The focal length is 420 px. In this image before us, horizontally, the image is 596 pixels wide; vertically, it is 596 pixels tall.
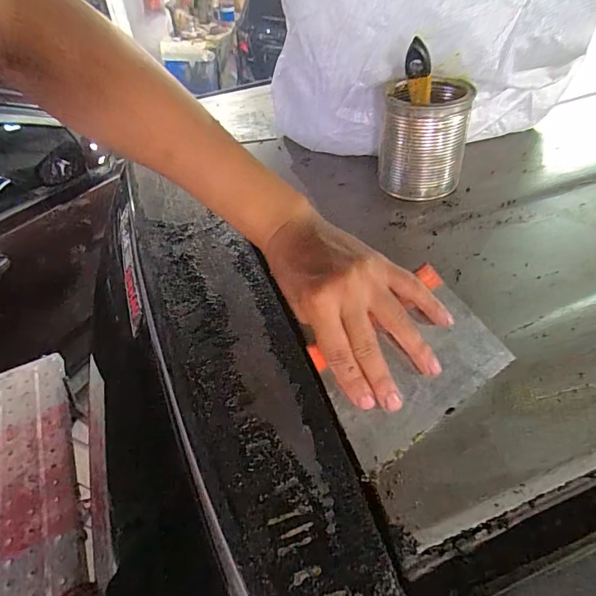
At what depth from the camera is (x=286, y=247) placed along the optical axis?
310 millimetres

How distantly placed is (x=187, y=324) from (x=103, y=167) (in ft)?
6.00

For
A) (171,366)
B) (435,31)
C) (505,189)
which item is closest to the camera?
(171,366)

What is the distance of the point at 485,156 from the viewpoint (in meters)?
0.56

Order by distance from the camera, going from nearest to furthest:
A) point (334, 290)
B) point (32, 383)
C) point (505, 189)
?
point (334, 290) → point (505, 189) → point (32, 383)

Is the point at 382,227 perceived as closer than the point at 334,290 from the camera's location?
No

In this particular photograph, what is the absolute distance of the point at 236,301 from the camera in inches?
16.05

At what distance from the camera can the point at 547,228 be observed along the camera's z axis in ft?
1.47

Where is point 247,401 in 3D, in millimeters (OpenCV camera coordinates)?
(-40, 82, 330)

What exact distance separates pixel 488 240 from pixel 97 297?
1980 mm

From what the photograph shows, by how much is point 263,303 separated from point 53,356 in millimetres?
1343

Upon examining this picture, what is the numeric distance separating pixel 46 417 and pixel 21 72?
4.149 feet

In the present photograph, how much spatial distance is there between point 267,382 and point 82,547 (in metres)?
0.98

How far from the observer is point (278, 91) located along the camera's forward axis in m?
0.62

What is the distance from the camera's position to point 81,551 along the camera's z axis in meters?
1.00

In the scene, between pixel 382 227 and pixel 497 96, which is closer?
pixel 382 227

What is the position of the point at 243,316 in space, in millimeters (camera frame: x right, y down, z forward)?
(-51, 17, 394)

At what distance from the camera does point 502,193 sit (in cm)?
49.2

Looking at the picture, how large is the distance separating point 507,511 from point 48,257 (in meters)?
2.32

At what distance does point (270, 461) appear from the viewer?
29.8 centimetres

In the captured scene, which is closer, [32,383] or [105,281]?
[32,383]

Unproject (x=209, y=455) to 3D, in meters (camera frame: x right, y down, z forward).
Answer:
(-0.064, 0.115, 0.306)

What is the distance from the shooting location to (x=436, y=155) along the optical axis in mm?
465
